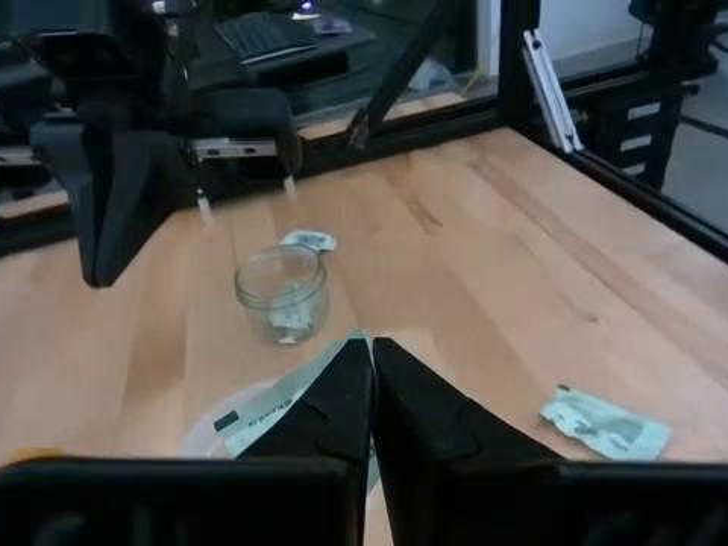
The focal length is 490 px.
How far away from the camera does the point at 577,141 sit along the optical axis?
0.569 meters

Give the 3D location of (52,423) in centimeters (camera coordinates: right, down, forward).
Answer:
(-23.1, 11.2, 34.3)

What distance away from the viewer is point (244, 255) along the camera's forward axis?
1.619 ft

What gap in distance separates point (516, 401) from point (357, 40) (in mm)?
805

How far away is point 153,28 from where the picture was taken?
22.6cm

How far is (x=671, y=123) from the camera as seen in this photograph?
68.0cm

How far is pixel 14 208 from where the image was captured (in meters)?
0.640

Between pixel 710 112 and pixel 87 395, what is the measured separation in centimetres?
277.6

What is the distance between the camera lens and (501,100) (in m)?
0.642

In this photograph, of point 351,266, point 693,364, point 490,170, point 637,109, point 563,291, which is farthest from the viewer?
point 637,109

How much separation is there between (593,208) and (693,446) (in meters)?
0.249

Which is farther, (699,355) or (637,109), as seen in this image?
(637,109)

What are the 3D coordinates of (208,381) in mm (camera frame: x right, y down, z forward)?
(-118, 82, 361)

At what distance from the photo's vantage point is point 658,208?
0.450 metres

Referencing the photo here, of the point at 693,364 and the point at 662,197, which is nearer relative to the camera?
the point at 693,364

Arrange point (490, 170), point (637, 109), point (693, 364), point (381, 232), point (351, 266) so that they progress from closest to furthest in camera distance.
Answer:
point (693, 364), point (351, 266), point (381, 232), point (490, 170), point (637, 109)

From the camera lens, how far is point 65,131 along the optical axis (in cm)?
24.7

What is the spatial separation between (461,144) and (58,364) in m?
0.509

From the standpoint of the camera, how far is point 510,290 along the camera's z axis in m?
0.400

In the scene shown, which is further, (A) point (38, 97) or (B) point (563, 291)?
(A) point (38, 97)

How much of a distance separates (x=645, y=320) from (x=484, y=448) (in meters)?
0.345

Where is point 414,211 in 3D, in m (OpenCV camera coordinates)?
(0.051, -0.063, 0.516)

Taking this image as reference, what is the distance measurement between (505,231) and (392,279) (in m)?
0.120
